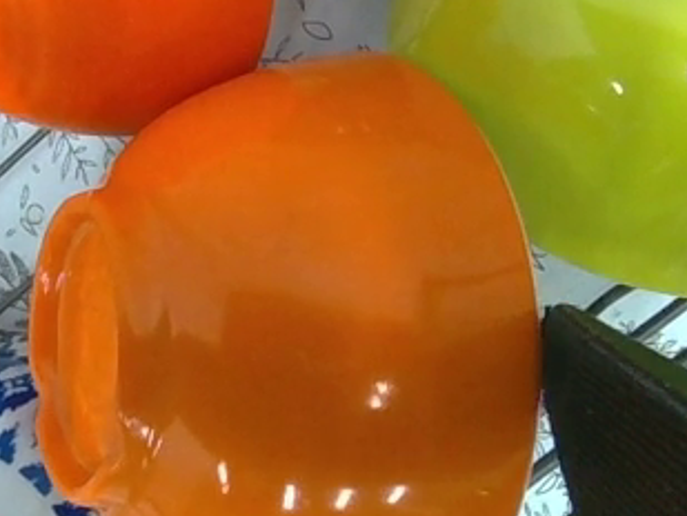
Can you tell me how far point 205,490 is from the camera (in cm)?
14.6

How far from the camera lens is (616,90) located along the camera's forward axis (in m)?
0.155

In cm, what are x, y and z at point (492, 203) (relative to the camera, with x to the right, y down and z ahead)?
(2.2, -0.9, 14.8)

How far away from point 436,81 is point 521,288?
0.159 ft

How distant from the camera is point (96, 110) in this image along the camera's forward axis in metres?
0.192

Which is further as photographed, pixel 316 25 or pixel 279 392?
pixel 316 25

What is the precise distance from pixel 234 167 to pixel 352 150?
1.9 centimetres

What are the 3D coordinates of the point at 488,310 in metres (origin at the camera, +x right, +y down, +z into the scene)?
(0.021, 0.007, 0.145)

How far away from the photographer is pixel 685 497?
10.1 cm

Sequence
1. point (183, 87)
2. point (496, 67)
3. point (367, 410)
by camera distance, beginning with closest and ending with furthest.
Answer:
1. point (367, 410)
2. point (496, 67)
3. point (183, 87)

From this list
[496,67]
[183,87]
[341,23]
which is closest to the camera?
[496,67]

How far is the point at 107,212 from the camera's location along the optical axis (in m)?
0.155

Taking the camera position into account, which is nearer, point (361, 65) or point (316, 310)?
point (316, 310)

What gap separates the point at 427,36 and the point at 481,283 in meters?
0.057

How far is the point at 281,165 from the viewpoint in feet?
0.487

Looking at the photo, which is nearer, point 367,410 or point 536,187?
point 367,410

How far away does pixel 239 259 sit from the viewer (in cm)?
14.4

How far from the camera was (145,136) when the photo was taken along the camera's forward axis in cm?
16.8

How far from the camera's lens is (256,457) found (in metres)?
0.143

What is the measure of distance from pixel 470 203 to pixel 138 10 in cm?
7.3

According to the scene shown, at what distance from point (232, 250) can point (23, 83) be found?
6.8cm

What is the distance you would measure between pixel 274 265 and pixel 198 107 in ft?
0.128

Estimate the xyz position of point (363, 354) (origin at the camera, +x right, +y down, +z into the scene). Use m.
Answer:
(0.003, 0.014, 0.140)
